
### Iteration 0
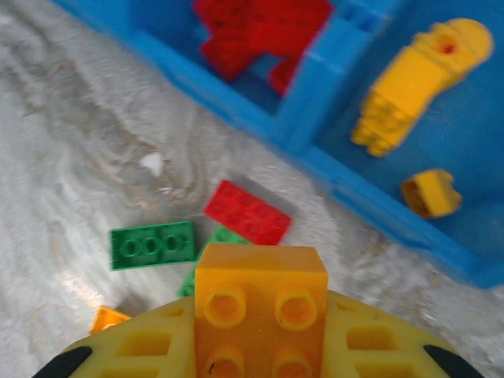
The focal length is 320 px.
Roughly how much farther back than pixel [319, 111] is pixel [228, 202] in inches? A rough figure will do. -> Around 3 inches.
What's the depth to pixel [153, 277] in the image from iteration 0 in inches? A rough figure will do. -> Around 10 inches.

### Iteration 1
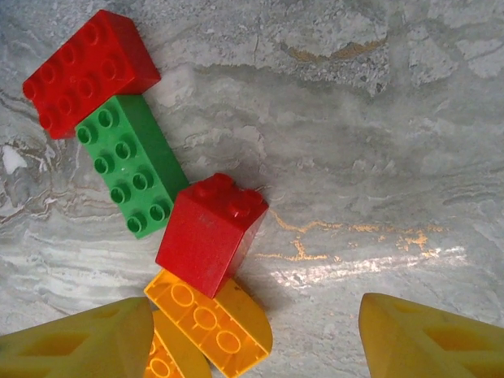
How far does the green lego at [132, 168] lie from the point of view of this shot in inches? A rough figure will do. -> Around 6 inches.
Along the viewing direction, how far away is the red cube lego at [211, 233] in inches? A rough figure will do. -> Around 5 inches.
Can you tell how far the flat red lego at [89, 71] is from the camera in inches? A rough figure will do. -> Around 6 inches.
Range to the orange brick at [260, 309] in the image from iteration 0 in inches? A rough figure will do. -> Around 3 inches.
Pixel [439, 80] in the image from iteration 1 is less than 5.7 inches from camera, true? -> Yep.
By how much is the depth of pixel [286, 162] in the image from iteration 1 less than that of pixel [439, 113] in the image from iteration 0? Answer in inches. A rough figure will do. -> 5 inches.
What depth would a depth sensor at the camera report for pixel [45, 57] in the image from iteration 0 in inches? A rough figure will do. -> Around 12 inches.
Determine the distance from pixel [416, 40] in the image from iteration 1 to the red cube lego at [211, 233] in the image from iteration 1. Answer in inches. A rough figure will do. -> Around 4 inches.
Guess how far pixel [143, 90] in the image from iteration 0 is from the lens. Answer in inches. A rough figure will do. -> Around 11 inches.
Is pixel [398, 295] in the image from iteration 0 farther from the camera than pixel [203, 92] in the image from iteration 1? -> Yep.
